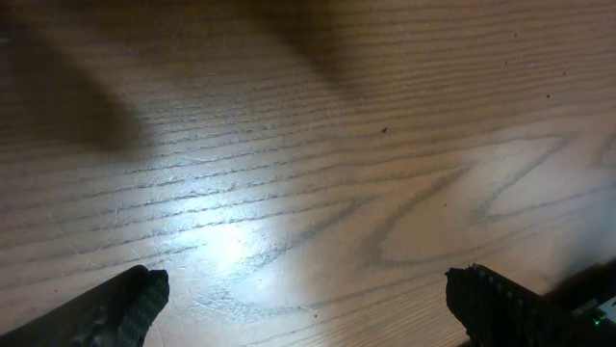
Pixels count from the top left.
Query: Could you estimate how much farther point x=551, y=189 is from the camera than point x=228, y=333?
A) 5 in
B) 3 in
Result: B)
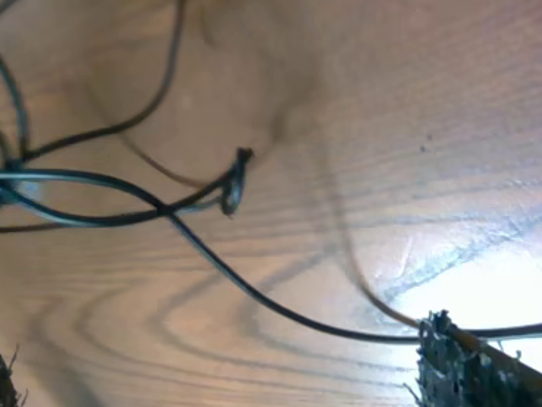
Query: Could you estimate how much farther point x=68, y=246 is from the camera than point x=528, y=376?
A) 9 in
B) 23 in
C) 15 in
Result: C)
